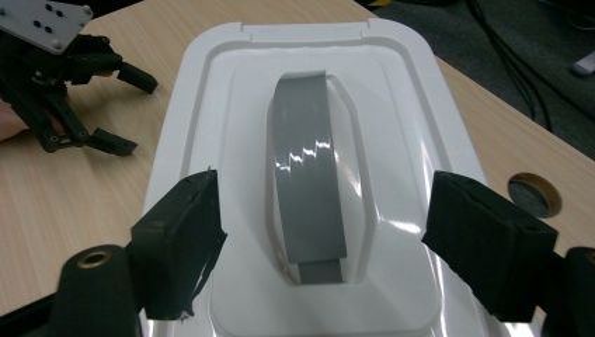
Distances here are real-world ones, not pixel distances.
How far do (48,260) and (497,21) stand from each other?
1.844 meters

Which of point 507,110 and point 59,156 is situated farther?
point 507,110

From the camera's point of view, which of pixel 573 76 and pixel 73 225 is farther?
pixel 573 76

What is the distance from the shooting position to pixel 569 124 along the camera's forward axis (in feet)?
3.720

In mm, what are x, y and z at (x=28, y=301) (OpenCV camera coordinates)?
(-219, 108, 247)

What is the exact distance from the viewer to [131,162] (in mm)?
316

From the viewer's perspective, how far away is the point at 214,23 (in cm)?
43.5

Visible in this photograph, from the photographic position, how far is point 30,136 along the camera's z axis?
0.334m

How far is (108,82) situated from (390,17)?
1.441 meters

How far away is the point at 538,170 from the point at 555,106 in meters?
1.177

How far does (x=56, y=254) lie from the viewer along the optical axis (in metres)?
0.267

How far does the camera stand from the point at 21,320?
242 millimetres

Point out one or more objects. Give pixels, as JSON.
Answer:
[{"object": "white lid", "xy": [212, 106]}, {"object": "flat grey handle", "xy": [309, 174]}]

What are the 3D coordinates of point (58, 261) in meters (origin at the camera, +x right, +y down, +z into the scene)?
(-0.208, 0.082, 0.264)

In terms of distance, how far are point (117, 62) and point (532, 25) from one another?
179.9cm

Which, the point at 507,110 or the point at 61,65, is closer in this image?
the point at 61,65

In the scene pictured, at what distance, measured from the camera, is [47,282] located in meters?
0.255

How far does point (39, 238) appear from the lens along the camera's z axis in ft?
0.902
